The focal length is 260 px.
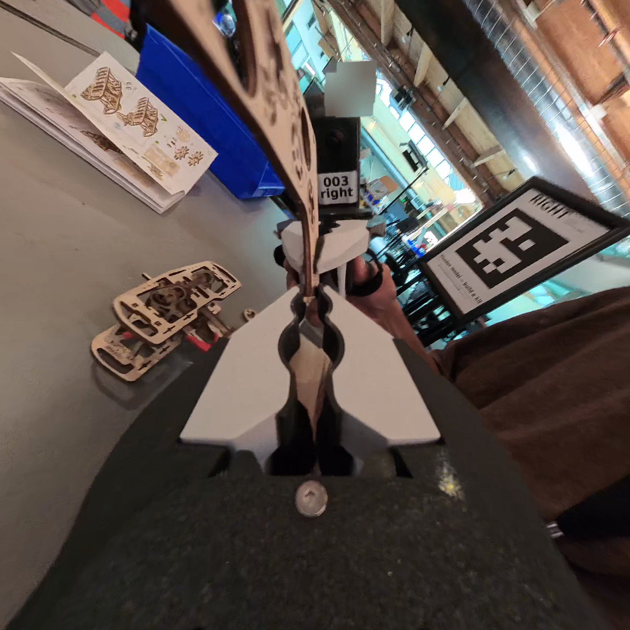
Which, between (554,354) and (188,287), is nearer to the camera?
(188,287)

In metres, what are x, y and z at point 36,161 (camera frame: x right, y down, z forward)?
(-0.254, -0.140, 0.241)

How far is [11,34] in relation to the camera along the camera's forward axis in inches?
13.00

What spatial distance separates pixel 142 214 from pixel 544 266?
2.179 ft

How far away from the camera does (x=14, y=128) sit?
245 mm

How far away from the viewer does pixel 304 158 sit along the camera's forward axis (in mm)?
113

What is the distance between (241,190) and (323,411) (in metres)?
0.45

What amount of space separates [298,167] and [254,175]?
472mm

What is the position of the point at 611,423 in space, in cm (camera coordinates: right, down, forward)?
(25.1, 9.2, 22.3)

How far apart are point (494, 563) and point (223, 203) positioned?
53.9 centimetres

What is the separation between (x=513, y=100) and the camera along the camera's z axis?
3.22m

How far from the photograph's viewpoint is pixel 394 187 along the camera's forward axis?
2397mm

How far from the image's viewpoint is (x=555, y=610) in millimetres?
38

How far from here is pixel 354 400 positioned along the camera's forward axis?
73 mm

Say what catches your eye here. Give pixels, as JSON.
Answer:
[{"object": "open instruction booklet", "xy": [112, 126]}]

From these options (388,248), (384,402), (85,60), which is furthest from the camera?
(388,248)

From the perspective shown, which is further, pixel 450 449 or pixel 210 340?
pixel 210 340

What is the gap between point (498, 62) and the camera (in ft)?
10.13
